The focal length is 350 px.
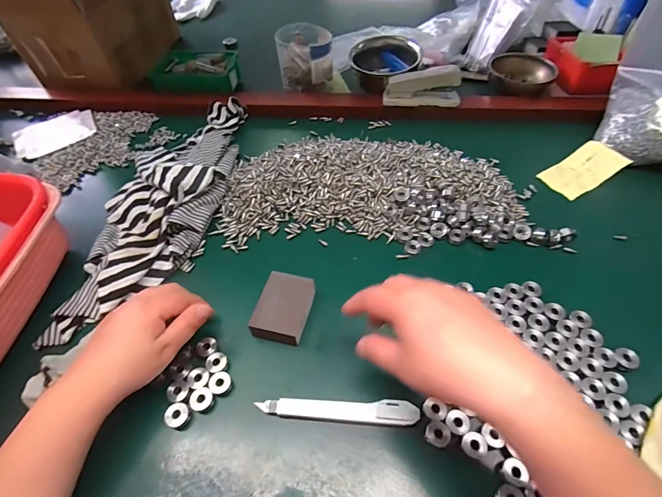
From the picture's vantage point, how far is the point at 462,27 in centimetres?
70.8

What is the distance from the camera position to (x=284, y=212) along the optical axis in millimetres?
466

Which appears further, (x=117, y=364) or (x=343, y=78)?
(x=343, y=78)

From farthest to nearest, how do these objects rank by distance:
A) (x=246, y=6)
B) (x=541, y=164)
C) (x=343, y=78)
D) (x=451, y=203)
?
(x=246, y=6), (x=343, y=78), (x=541, y=164), (x=451, y=203)

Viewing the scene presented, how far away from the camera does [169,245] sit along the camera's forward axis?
0.416 meters

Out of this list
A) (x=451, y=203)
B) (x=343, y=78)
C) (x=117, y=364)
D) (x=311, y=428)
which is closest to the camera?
(x=117, y=364)

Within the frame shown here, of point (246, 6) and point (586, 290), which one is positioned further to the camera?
point (246, 6)

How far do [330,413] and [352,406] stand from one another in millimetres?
21

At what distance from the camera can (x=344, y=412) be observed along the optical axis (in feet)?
1.008

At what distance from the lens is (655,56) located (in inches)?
18.45

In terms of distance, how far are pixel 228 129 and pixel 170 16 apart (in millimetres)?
404

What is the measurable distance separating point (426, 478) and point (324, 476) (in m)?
0.084

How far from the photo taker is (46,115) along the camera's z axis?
0.624 metres

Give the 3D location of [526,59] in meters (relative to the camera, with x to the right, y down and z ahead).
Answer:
(0.343, -0.330, 0.607)

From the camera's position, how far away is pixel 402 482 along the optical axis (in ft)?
0.928

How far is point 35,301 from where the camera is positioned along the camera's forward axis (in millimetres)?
377

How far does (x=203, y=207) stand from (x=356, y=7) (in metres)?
0.798

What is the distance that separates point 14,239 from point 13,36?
477 mm

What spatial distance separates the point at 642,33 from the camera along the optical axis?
1.568 ft

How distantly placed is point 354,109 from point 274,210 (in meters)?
0.264

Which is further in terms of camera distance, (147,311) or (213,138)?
(213,138)

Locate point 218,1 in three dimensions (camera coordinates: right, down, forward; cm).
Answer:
(-29.8, -65.6, 92.3)

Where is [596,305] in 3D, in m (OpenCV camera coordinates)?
(0.405, 0.086, 0.529)
